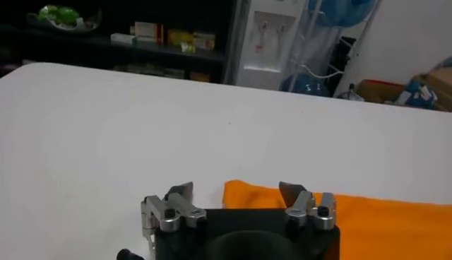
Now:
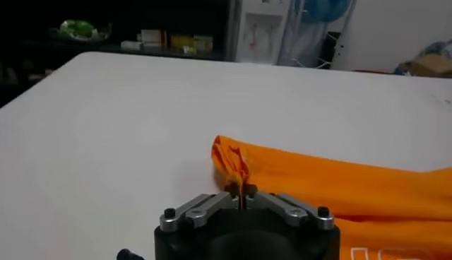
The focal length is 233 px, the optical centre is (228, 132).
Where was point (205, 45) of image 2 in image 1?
[205, 43]
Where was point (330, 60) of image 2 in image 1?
[343, 69]
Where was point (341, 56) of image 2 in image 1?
[355, 64]
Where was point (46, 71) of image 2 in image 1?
[24, 62]
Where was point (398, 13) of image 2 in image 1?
[420, 20]
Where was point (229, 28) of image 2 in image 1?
[234, 27]
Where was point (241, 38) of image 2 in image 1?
[248, 39]
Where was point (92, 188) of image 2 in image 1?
out of view
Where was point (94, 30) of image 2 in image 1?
[80, 19]
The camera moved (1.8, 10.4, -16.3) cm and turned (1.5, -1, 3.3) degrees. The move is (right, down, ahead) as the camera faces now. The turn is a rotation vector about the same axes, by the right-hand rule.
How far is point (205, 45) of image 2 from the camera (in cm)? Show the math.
In image 1: (205, 43)
Lens distortion: small
Corrected for the turn = (205, 43) rotated by (-1.5, 1, -3.3) degrees = (204, 51)
Disparity in y = 51 - 45 = 6 px, too small to triangulate
Depth by eye: about 172.3 cm
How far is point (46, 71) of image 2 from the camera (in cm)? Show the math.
In image 1: (24, 62)
Lens distortion: small
Corrected for the turn = (24, 62) rotated by (-1.5, 1, -3.3) degrees = (29, 81)
Disparity in x = 29 - 46 = -17 px
Pixels from centre = 29 - 228 = -199 px
Depth = (focal length * move right - pixels from centre * move ahead) / disparity = (233 * 1.8 - (-199) * (-16.3)) / (-17) = (419.4 - 3243.7) / (-17) = -2824.3 / (-17) = 166.1 cm
